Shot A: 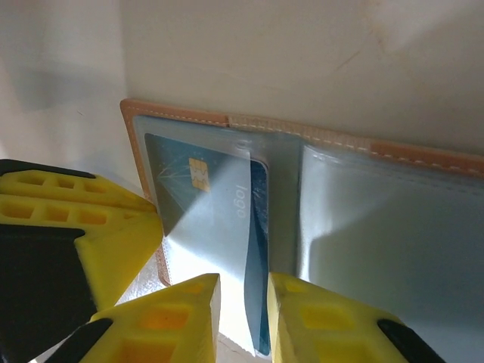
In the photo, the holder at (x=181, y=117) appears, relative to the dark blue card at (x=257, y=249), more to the left.
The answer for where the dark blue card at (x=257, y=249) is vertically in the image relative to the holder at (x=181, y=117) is down.
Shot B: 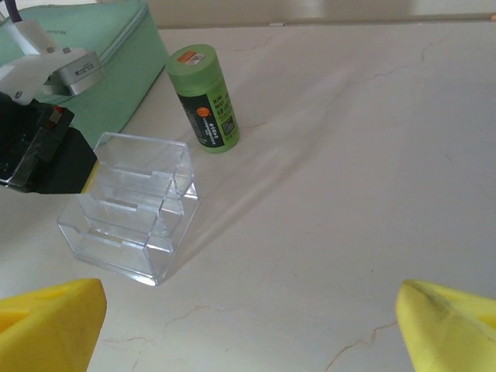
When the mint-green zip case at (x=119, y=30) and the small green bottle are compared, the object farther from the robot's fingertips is the mint-green zip case.
